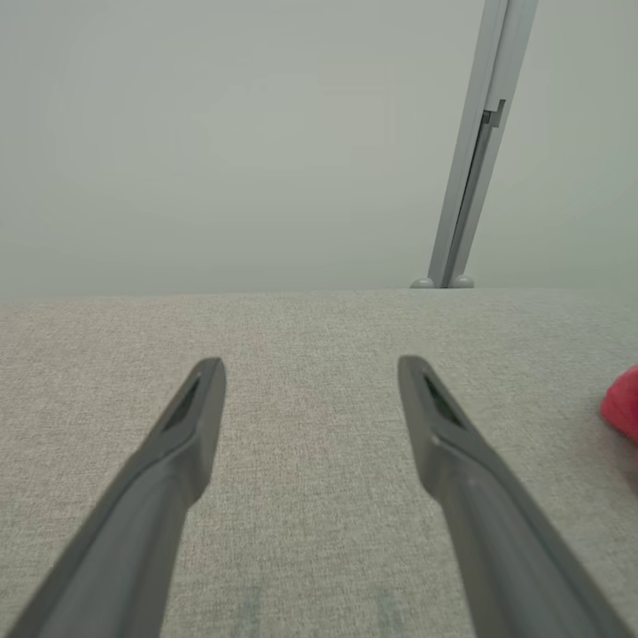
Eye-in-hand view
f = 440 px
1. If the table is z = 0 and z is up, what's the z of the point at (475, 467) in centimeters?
11 cm.
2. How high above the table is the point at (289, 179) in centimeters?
3 cm.
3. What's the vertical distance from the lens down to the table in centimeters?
17 cm.
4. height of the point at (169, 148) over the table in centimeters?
7 cm.
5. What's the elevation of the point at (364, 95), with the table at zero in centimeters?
14 cm.
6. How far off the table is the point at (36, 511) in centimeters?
0 cm.
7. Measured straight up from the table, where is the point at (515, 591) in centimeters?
11 cm.
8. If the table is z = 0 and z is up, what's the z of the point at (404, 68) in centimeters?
17 cm.
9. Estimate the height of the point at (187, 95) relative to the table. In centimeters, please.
13 cm.
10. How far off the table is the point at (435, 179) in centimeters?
3 cm.
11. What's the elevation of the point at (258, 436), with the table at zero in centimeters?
0 cm.
